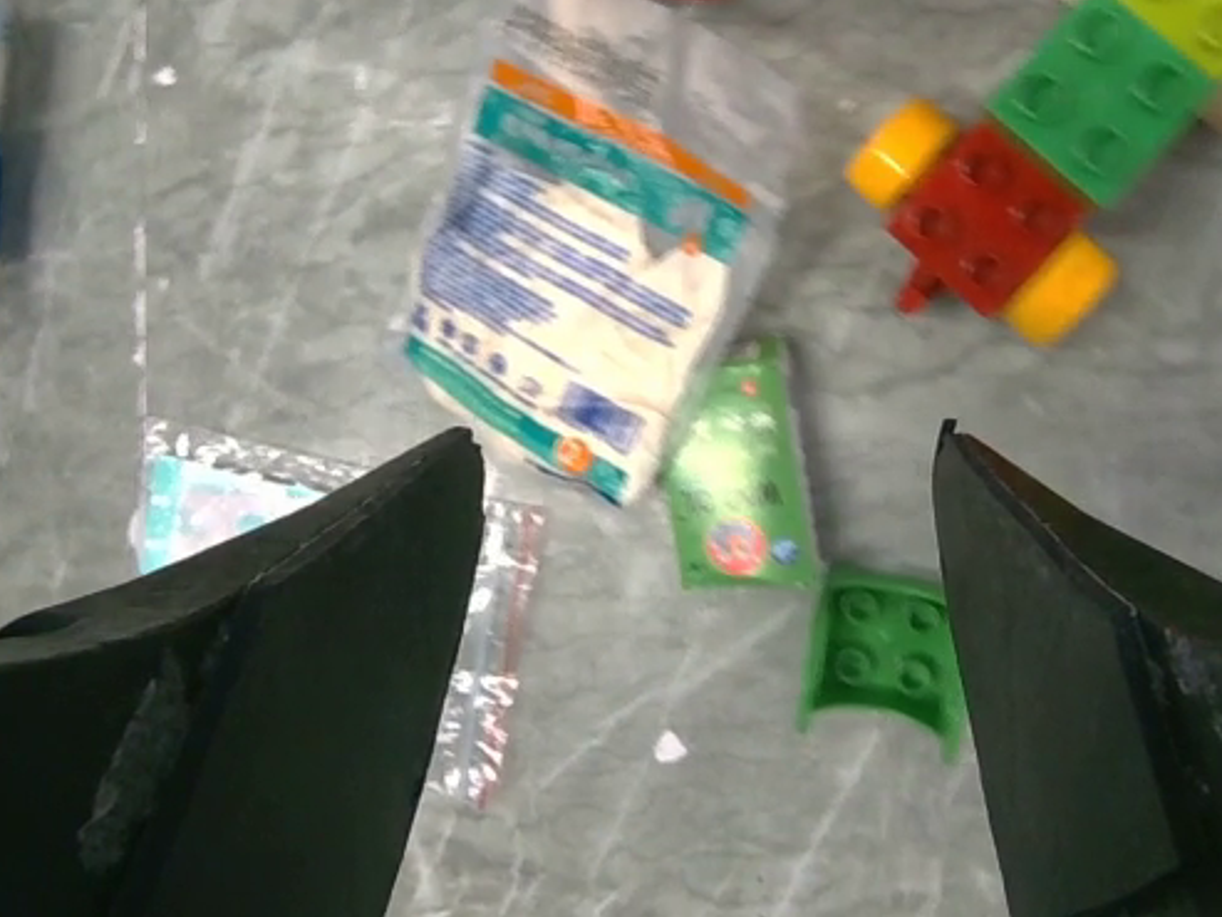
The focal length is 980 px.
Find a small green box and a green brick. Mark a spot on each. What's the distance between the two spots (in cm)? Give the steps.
Small green box: at (734, 474), depth ~ 24.4 cm
Green brick: at (1104, 95), depth ~ 19.1 cm
Difference across the image ~ 11.0 cm
Depth difference = 24.4 - 19.1 = 5.3 cm
Straight-line distance = sqrt(difference across the image**2 + depth difference**2) = sqrt(11.0**2 + 5.3**2) = 12.2 cm
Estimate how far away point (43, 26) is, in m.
0.29
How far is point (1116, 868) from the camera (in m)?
0.08
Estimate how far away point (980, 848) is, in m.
0.26
